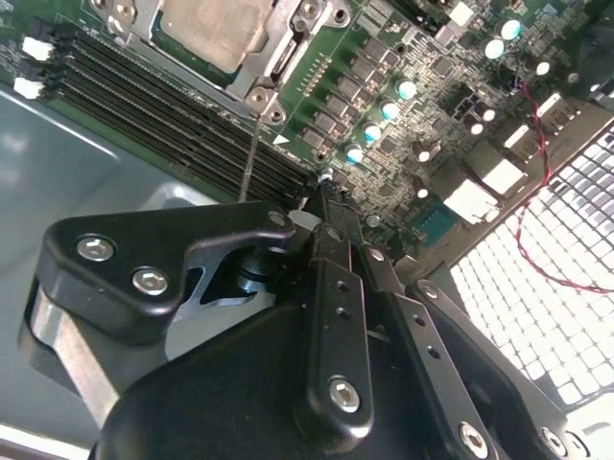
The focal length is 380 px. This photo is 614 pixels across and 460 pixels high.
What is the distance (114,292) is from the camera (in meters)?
0.065

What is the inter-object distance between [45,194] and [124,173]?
5.4cm

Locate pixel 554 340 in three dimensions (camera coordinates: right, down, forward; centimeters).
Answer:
(9.0, 4.1, 13.6)

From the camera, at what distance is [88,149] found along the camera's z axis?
20.1cm

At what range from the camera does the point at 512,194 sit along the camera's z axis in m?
0.186

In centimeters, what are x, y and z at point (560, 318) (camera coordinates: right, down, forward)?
(9.3, 3.3, 13.8)

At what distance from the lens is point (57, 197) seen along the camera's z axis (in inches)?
8.45

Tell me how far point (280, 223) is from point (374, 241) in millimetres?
140

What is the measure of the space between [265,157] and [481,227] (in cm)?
12.0

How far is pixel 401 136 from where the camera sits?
20.2 cm

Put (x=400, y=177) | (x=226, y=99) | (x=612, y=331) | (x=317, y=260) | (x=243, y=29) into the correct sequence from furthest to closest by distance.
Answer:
(x=400, y=177) > (x=226, y=99) > (x=243, y=29) > (x=612, y=331) > (x=317, y=260)

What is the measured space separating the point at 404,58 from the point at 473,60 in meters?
0.033

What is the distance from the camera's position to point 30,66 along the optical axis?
0.562 feet

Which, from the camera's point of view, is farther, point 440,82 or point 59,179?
point 59,179

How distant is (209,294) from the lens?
0.330 feet

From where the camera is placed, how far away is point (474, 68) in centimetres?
18.2

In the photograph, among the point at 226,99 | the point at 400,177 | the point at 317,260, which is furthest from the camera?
the point at 400,177

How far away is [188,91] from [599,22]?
0.631 ft

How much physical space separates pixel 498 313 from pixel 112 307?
0.153 m

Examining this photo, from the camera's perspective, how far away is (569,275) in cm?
14.3

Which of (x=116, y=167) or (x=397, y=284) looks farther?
(x=116, y=167)

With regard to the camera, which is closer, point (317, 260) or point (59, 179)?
point (317, 260)

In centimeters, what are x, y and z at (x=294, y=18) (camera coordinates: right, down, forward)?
(-0.5, -9.5, 17.1)
